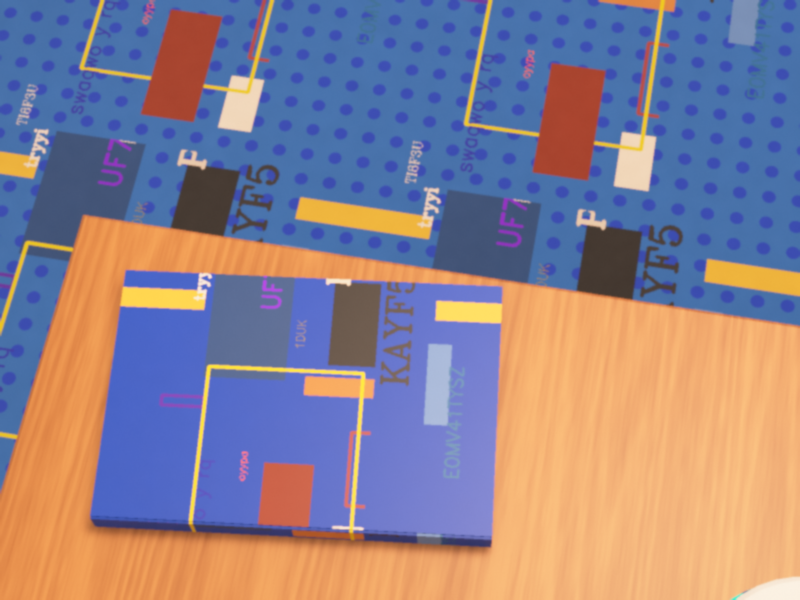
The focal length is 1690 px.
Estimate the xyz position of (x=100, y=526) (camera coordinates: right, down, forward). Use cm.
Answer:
(-12.8, 9.7, 72.7)

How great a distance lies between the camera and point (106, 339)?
2.508ft

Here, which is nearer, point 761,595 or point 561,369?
point 761,595

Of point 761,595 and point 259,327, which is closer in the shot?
point 761,595

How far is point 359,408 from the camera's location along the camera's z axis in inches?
28.87

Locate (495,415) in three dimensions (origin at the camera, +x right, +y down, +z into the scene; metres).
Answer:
(0.041, 0.050, 0.730)

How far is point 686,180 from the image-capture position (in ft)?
5.00

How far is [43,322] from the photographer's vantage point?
4.874ft

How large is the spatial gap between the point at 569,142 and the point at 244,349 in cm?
84.5

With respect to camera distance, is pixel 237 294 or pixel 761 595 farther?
pixel 237 294

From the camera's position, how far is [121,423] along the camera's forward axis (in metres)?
0.73

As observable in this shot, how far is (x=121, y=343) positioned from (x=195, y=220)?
78.1cm

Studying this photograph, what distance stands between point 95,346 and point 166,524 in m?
0.10

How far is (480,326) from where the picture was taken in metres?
0.75

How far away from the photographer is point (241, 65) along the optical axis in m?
1.59

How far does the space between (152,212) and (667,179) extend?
0.47 m

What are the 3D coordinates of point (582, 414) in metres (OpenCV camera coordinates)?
(0.080, 0.050, 0.742)

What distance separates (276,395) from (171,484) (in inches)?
2.33

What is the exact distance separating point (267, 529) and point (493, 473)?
0.10 meters

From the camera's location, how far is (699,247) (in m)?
1.50

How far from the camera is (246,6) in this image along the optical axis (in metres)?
1.62
